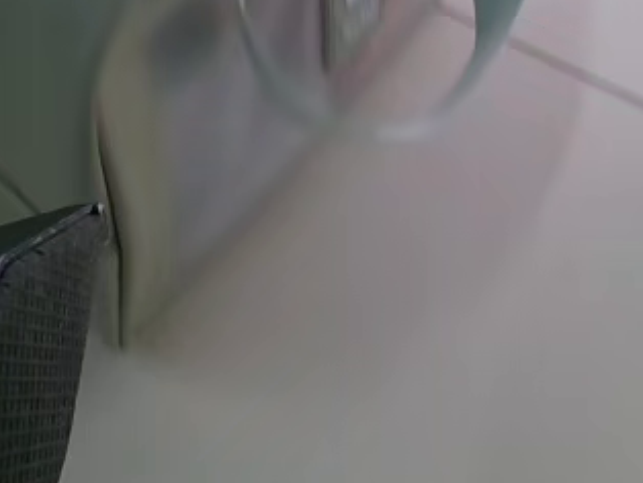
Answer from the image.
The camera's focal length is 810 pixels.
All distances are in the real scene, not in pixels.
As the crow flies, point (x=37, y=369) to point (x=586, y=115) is 12.2 inches.
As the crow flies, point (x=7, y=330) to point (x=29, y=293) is 0.2 inches.
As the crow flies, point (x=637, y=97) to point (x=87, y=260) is 12.6 inches.
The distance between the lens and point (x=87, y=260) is 3.7 inches.
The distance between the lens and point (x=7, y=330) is 2.9 inches.
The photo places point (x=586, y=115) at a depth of 13.6 inches.
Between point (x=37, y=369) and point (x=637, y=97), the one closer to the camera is point (x=37, y=369).
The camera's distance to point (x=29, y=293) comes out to 3.1 inches.
